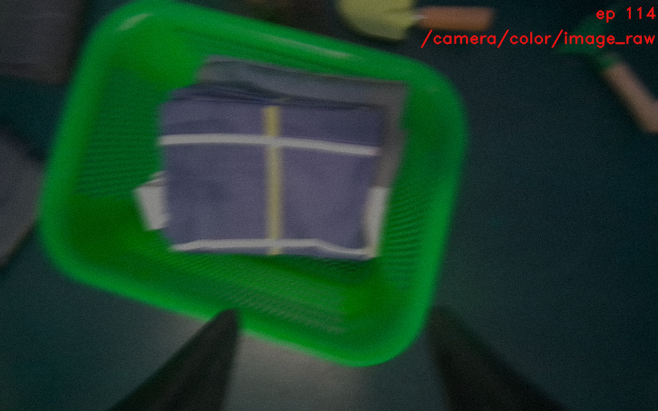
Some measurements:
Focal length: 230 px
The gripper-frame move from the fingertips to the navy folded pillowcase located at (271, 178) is six centimetres left, zero centimetres up and sixteen centimetres forward.
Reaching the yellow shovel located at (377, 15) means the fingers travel seven centimetres right, sixteen centimetres up and thirty-three centimetres forward.
